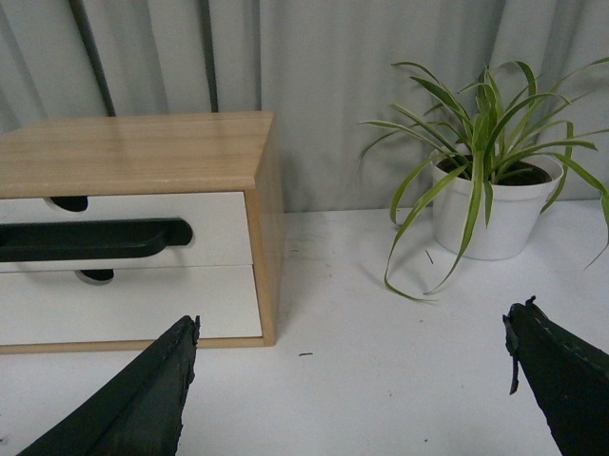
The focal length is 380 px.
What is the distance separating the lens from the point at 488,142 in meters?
0.52

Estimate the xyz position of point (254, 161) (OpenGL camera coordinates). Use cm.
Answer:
(-4.9, 6.9, -36.6)

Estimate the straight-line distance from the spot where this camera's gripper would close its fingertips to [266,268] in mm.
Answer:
292

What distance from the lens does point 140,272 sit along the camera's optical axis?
1.250 feet

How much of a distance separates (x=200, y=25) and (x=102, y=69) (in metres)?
0.18

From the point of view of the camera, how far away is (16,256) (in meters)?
0.34

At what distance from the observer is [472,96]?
2.012 feet

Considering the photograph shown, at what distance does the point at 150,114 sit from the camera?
2.029 ft

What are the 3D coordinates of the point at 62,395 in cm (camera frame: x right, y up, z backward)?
(-25.9, -17.5, -40.1)

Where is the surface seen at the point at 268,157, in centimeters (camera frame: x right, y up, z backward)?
(-4.3, 8.9, -44.7)

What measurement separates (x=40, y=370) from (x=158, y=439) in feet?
1.51

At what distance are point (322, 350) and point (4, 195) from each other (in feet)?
1.16

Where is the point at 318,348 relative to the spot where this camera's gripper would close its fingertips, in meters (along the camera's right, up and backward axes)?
(0.008, -0.114, -0.346)

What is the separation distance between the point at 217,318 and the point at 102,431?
0.37m

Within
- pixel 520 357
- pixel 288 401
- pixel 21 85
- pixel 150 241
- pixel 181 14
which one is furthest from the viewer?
pixel 21 85

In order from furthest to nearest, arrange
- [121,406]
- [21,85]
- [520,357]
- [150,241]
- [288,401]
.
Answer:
[21,85] > [288,401] > [150,241] > [520,357] > [121,406]

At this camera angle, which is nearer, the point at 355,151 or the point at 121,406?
the point at 121,406

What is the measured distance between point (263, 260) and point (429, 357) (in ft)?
0.72

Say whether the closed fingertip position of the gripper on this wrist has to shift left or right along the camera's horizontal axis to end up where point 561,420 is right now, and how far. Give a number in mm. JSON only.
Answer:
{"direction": "right", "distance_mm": 49}

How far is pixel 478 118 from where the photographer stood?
49.4cm

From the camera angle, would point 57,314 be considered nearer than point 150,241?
No

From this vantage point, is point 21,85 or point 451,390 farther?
point 21,85

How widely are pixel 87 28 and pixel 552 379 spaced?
2.257ft

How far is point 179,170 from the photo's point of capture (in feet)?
1.15

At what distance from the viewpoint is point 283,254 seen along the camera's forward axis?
23.88 inches

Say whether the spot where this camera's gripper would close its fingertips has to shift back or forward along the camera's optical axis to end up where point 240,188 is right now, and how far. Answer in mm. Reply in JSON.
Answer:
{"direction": "forward", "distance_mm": 233}

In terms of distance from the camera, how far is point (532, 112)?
0.54 m
